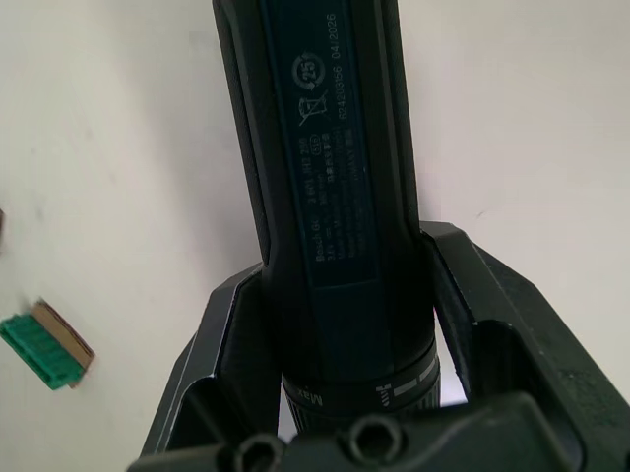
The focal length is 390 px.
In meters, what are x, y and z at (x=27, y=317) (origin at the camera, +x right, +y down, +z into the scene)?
(-0.135, 0.039, 0.178)

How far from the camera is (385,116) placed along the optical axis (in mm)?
66

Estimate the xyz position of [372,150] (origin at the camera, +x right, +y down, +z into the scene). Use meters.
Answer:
(0.010, -0.014, 0.066)

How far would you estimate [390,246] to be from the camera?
0.07m

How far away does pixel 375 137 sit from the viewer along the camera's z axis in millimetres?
66

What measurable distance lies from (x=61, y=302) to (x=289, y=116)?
0.17m

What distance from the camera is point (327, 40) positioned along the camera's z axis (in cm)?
6.3

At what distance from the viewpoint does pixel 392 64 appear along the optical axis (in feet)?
0.22

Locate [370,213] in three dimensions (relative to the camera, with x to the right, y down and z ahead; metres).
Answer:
(0.010, -0.004, 0.068)

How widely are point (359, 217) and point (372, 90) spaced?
2.2cm

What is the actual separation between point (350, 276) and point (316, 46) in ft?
0.13

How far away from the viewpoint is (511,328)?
0.06m

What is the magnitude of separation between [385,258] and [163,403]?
0.04 metres

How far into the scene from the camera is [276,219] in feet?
0.23

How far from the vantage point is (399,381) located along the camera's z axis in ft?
0.25

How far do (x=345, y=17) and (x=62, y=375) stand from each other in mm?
195

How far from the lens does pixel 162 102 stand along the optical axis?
156mm
